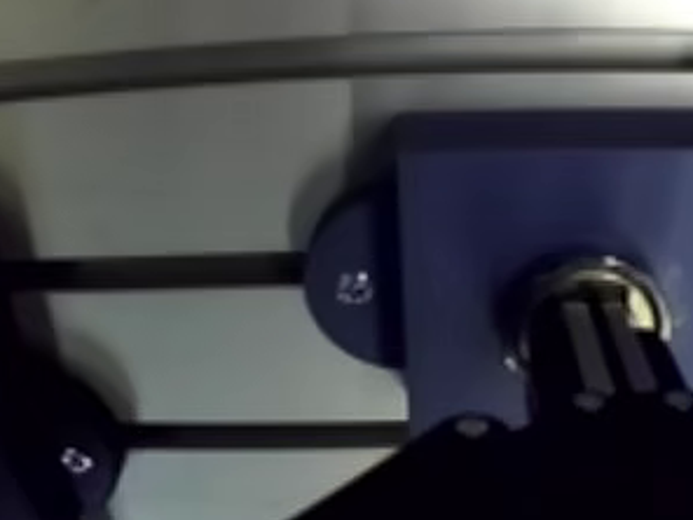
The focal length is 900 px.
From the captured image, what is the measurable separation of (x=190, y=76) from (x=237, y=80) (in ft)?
0.038

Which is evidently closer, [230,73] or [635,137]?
[635,137]

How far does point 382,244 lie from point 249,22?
0.183 feet

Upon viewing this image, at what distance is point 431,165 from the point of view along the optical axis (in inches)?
6.73

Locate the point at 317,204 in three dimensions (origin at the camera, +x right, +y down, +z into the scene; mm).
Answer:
(-7, -12, 203)

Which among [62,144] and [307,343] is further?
[307,343]

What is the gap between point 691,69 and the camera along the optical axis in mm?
185

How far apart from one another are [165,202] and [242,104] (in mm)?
31

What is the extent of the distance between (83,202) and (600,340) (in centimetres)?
12.3

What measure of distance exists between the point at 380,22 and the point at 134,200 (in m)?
0.070

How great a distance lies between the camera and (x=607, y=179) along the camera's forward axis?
0.170 m

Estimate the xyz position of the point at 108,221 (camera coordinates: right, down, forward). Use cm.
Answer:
(-5.6, -0.9, 20.9)

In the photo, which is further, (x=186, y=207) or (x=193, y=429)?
(x=193, y=429)

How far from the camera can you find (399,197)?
175 mm

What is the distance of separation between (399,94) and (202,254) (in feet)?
0.212

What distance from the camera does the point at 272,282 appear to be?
216 millimetres

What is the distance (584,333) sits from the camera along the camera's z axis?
0.158 metres

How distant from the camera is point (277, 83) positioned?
0.190 m

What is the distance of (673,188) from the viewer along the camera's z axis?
170 millimetres

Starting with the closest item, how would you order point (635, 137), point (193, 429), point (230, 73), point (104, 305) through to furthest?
point (635, 137), point (230, 73), point (104, 305), point (193, 429)

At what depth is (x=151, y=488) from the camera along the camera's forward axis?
248mm

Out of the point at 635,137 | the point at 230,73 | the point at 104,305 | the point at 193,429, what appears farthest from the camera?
the point at 193,429

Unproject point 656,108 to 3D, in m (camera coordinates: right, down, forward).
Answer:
(0.066, -0.032, 0.182)
